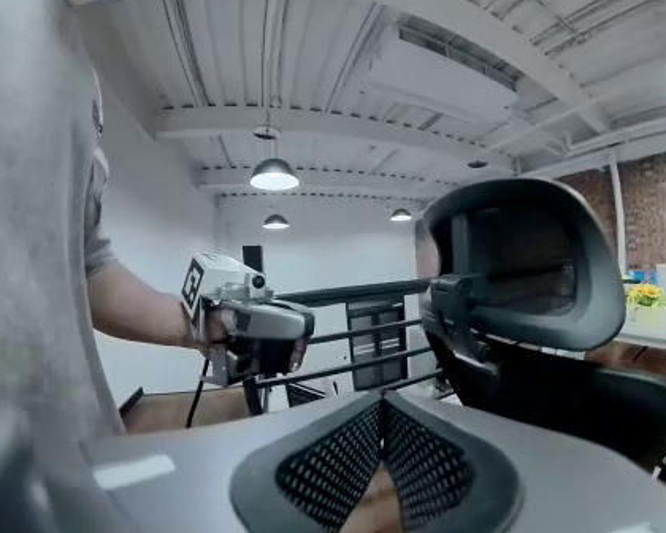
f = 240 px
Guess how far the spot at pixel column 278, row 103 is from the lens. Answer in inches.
100.3 inches

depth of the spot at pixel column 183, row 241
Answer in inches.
152.2 inches

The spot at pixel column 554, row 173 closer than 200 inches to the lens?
yes

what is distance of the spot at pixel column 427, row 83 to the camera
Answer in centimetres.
172.6 centimetres

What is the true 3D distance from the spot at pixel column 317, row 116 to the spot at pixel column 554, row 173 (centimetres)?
381.0 centimetres

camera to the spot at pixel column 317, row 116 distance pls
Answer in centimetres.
273.9 centimetres

